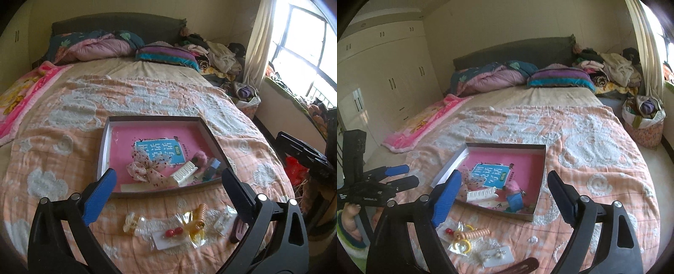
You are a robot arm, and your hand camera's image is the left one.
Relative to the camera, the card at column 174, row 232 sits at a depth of 19.0 centimetres.
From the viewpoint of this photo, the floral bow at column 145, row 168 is 26.8 centimetres away.
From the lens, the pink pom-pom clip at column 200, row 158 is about 30.2 centimetres away.
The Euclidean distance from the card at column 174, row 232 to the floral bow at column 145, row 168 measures 14.7 centimetres.
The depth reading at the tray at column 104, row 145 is 29.5 centimetres.
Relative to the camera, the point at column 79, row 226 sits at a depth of 4.0 centimetres.
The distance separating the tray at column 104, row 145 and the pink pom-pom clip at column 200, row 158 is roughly 23.7 centimetres.
